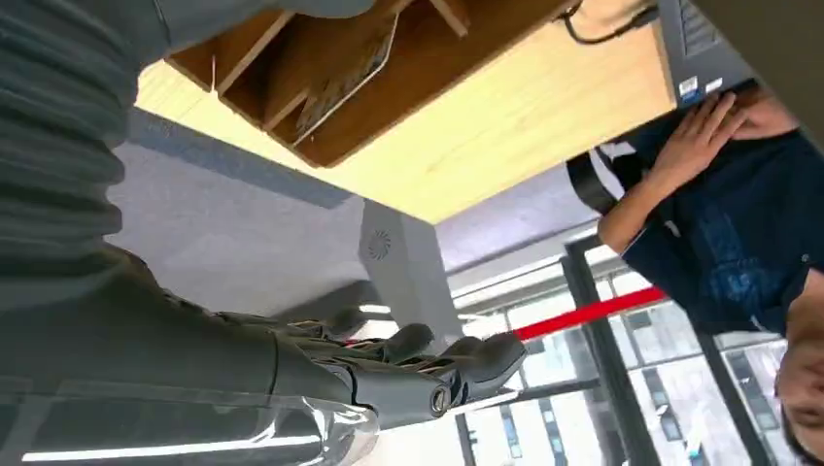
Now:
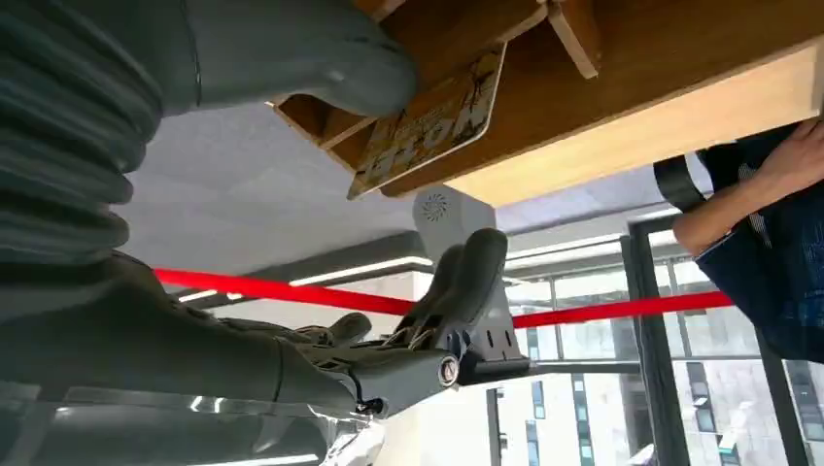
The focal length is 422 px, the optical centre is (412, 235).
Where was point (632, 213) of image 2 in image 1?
[565, 234]
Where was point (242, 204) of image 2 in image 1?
[181, 274]
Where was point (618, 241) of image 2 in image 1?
[558, 263]
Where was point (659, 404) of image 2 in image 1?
[625, 419]
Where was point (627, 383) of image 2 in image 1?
[593, 406]
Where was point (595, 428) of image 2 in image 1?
[571, 458]
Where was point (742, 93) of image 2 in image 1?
[615, 90]
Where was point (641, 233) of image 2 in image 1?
[578, 253]
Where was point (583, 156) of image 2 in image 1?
[501, 162]
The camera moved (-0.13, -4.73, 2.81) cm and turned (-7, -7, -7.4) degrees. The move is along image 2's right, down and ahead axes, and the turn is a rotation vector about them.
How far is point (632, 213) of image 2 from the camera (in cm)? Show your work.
In image 1: (565, 234)
Lens distortion: small
Without the rotation = (565, 234) rotated by (7, 7, 7.4) degrees = (629, 205)
Parallax in y = 205 - 213 = -8 px, too small to triangulate
Depth by eye: about 296.5 cm
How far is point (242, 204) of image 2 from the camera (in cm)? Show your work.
In image 1: (181, 274)
Lens distortion: small
Without the rotation = (181, 274) rotated by (7, 7, 7.4) degrees = (244, 196)
Parallax in y = 196 - 204 = -8 px, too small to triangulate
Depth by eye: about 261.3 cm
